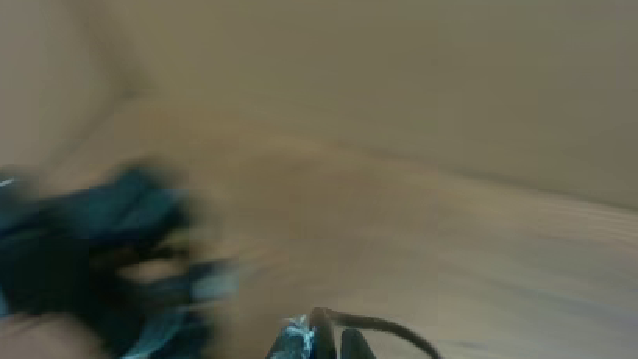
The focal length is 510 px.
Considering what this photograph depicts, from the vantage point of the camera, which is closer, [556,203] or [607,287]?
[607,287]

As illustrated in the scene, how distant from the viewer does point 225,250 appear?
78.0 cm

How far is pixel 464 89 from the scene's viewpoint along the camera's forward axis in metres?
0.659

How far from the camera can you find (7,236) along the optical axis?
28.7 cm

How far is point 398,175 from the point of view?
2.605ft

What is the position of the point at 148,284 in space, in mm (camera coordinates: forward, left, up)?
(392, 129, -80)

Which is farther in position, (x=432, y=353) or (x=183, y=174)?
(x=183, y=174)

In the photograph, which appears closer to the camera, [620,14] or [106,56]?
[620,14]

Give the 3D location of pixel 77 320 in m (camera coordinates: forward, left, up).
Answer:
(0.341, 0.160, -0.093)

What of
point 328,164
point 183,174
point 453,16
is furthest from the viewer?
point 183,174

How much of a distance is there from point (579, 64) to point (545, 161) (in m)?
0.164

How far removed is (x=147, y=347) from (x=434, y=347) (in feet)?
1.172

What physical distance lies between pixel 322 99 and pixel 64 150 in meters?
0.574

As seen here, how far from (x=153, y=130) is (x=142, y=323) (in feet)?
2.315

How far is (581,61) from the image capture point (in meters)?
0.546

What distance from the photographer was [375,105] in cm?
76.5

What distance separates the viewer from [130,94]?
3.690 ft

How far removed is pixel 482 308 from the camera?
0.623 m

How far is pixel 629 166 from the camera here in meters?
0.612

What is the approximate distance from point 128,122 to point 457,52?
720 mm

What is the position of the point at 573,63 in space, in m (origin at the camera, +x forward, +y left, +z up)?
(0.553, -0.285, 0.131)

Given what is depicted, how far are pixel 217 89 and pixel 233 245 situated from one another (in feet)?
1.075

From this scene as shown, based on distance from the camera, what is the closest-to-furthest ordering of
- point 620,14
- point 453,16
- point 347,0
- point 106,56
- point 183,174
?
point 620,14 < point 453,16 < point 347,0 < point 183,174 < point 106,56
